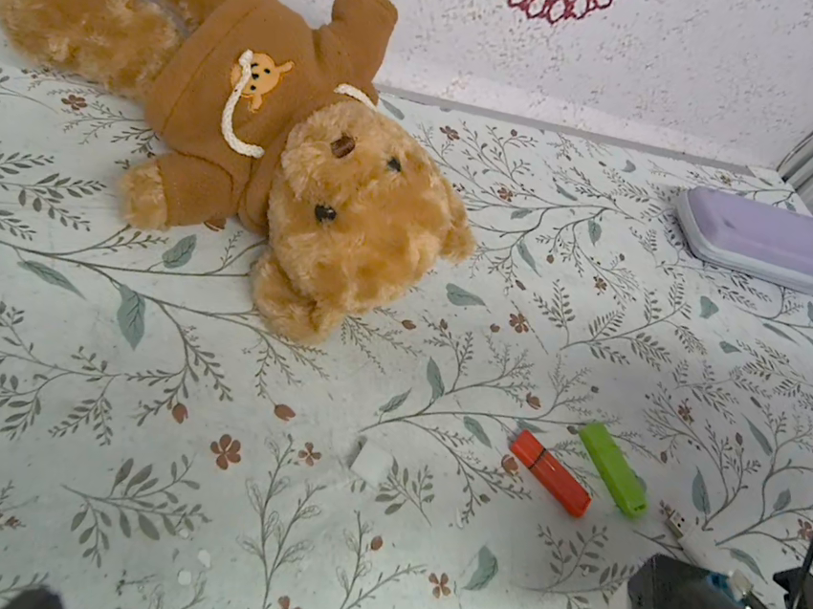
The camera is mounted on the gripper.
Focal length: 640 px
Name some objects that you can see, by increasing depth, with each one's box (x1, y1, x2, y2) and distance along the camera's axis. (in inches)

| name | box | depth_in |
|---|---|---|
| white eraser | [348, 438, 394, 485] | 14.4 |
| red marker cap | [510, 430, 592, 518] | 15.4 |
| green marker cap | [579, 423, 648, 517] | 16.1 |

